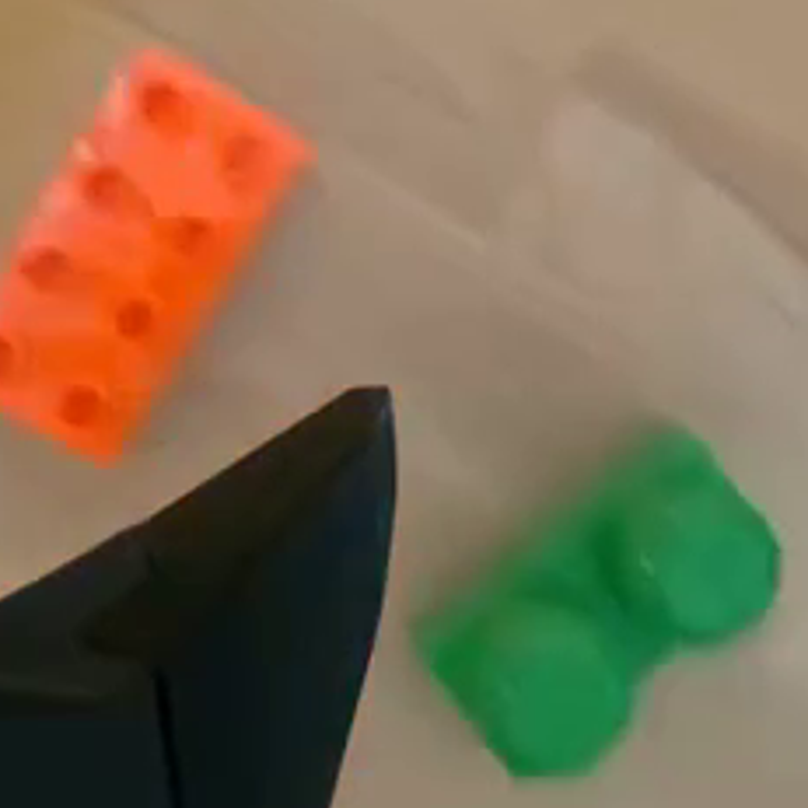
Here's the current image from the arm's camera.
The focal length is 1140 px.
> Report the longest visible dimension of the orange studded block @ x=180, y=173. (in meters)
Tip to tip, the orange studded block @ x=180, y=173 measures about 0.062 metres.
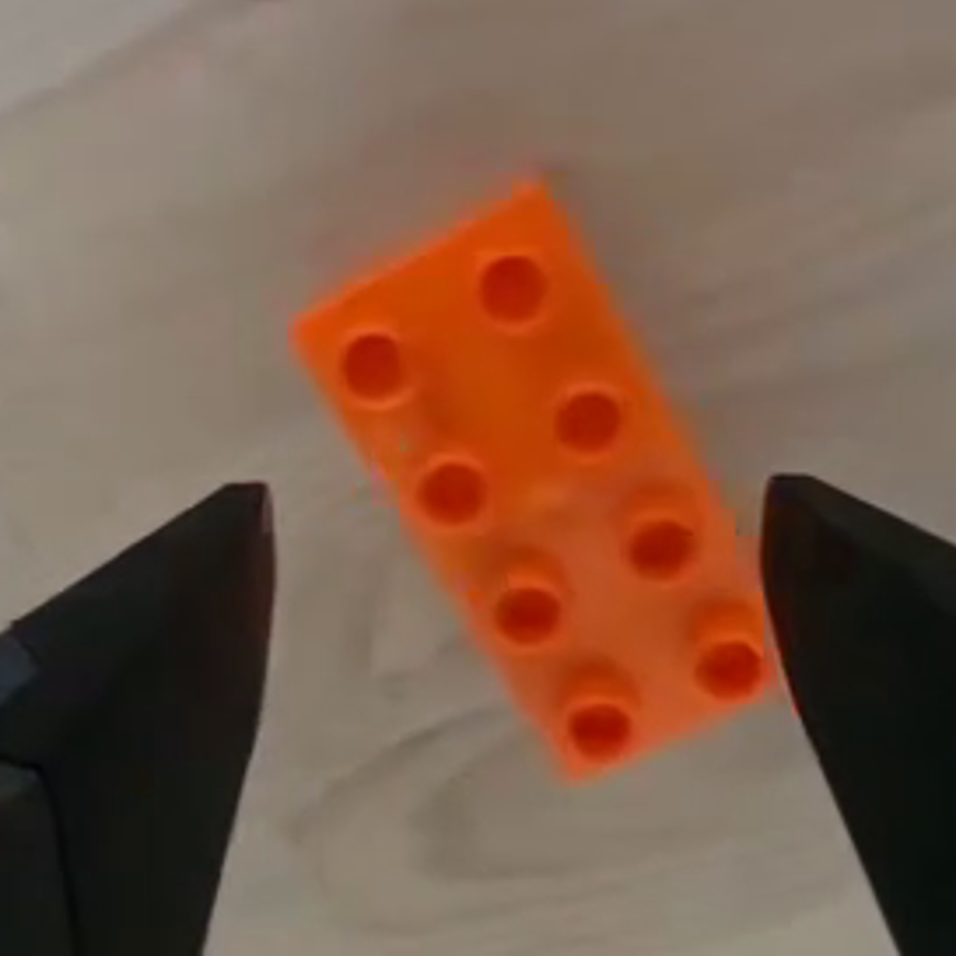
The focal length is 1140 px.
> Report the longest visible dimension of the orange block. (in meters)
Tip to tip, the orange block measures about 0.061 metres.
